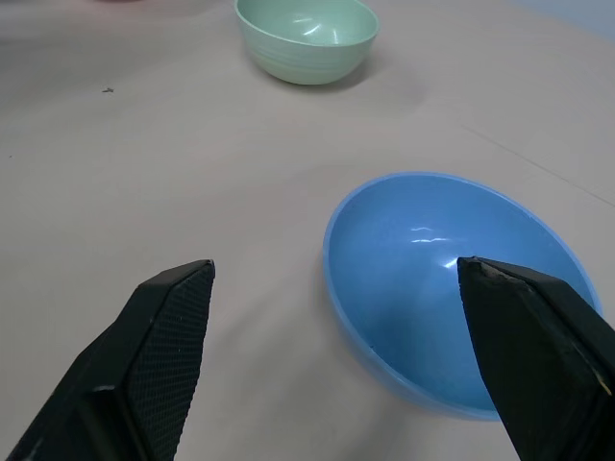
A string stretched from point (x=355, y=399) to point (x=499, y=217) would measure 12.8 cm.
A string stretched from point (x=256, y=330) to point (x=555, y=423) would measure 14.0 cm.
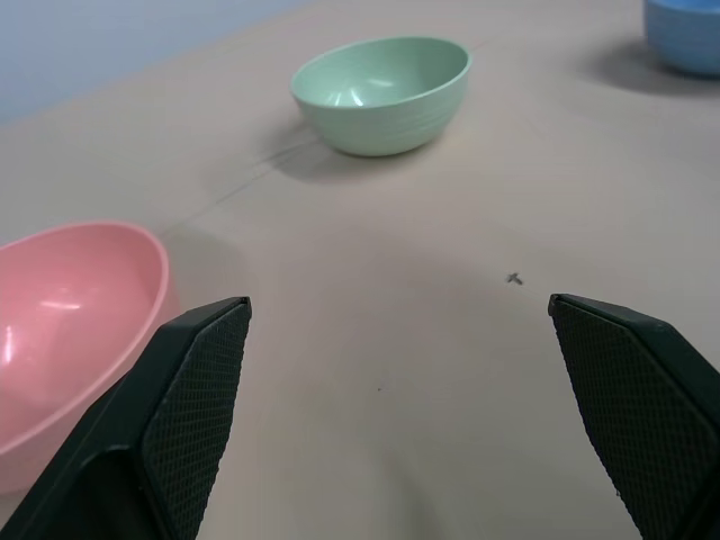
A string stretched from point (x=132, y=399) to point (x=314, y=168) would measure 29.6 cm.
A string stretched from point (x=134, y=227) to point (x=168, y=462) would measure 19.9 cm.
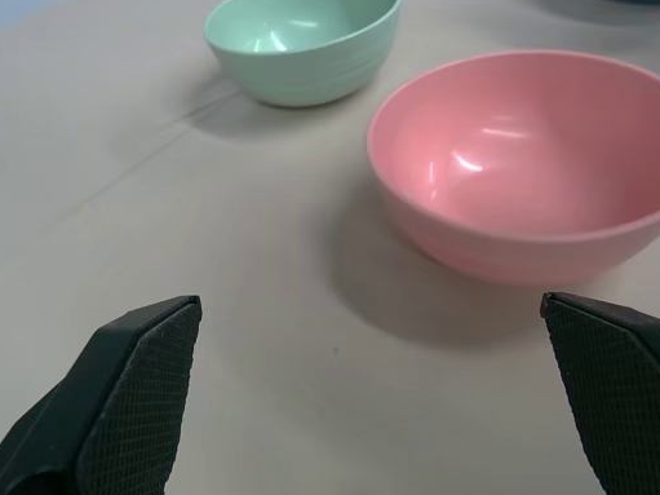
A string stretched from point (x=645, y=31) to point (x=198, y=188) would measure 30.6 cm.
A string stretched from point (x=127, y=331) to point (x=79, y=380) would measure 1.2 cm.
